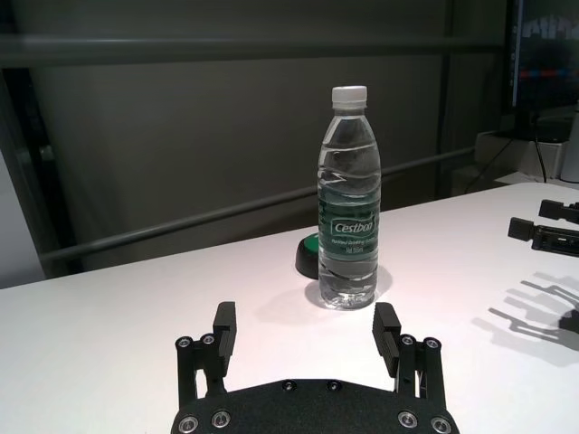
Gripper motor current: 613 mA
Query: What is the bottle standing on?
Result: A white tabletop
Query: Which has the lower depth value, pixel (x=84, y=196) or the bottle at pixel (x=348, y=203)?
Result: The bottle at pixel (x=348, y=203)
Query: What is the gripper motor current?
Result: The gripper motor current is 613 mA.
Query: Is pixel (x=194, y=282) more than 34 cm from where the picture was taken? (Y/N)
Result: Y
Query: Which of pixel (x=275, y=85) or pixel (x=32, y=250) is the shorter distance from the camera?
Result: Pixel (x=32, y=250)
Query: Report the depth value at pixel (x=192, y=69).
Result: Around 85.9 cm
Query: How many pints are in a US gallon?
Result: 8 pints
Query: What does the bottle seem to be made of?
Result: Clear plastic
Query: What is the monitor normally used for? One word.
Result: Viewing
